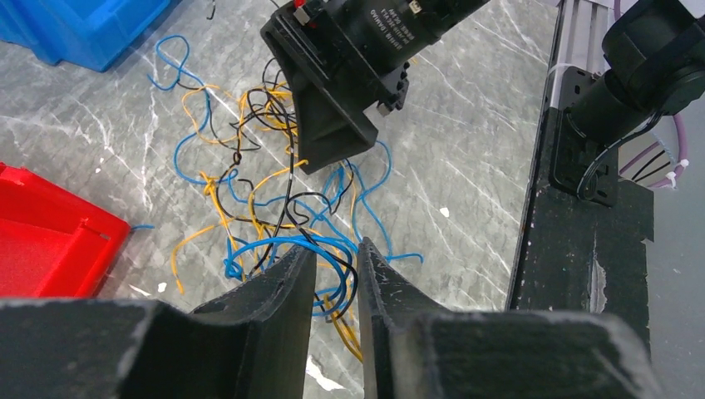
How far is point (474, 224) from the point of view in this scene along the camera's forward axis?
1.095ft

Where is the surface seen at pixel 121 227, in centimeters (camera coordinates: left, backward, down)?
(16.2, -25.0, 1.8)

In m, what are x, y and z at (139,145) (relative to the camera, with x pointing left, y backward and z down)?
(0.190, -0.319, -0.051)

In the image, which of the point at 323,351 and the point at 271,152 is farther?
the point at 271,152

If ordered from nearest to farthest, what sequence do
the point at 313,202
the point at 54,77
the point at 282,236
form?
the point at 282,236
the point at 313,202
the point at 54,77

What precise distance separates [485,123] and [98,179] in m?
0.38

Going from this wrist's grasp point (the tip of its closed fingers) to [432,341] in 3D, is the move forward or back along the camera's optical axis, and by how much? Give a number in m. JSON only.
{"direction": "back", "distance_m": 0.115}

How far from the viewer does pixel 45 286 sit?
8.37 inches

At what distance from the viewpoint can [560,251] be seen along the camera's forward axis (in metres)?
0.33

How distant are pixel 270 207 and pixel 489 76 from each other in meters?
0.31

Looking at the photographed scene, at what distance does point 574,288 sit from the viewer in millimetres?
317

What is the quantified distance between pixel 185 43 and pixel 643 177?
0.52 metres

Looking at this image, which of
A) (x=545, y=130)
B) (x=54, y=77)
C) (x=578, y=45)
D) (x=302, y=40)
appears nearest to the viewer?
(x=302, y=40)

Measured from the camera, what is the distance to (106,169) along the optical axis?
11.94 inches

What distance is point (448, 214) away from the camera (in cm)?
33.5

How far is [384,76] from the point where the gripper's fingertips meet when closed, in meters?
0.14

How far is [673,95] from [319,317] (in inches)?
13.66

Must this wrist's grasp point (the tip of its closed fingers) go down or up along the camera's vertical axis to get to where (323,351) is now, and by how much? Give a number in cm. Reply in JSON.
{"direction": "down", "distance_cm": 9.2}

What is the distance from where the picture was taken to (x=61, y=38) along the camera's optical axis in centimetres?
31.2

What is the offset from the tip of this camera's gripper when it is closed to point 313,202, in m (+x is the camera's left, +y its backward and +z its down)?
(0.028, -0.169, -0.017)

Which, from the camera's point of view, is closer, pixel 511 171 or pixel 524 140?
pixel 511 171

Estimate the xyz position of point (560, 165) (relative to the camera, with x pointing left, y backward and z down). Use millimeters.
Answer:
(-218, -372, -37)

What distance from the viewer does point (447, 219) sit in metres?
0.33

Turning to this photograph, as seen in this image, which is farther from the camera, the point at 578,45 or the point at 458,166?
the point at 578,45

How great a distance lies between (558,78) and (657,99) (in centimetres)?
15.3

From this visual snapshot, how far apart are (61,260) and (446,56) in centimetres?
43.0

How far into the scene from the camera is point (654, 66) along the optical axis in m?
0.30
